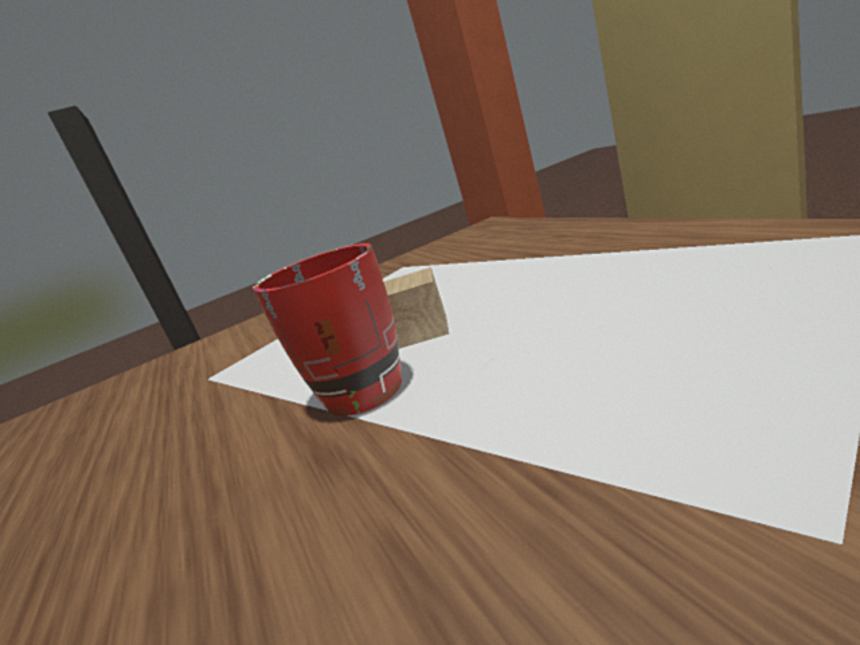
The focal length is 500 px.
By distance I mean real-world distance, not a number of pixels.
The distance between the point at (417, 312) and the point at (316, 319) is 11 centimetres.
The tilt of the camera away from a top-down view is 70°.
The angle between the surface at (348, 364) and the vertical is 9°.
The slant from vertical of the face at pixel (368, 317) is 4°.
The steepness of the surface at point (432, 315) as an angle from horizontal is 90°.
